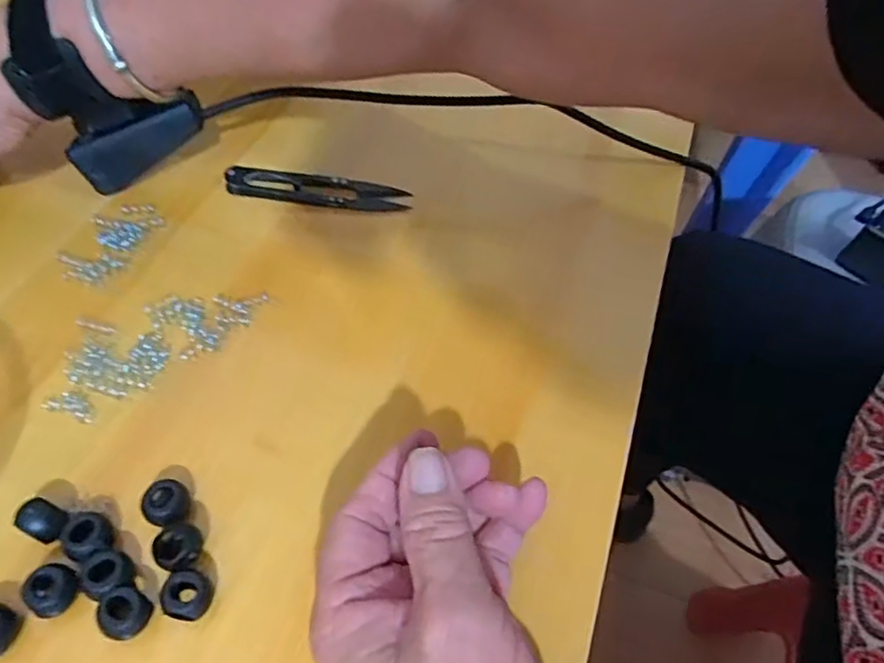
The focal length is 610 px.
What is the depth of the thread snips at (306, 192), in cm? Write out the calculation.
Opposite edges: (224, 175), (412, 196)
Real span: about 10.5 cm
Span in the image = sqrt((412 - 224)^2 + (196 - 175)^2) = 189 px
Distance from the camera = focal length * real span / span in the image = 610 * 10.5 / 189 = 33.9 cm
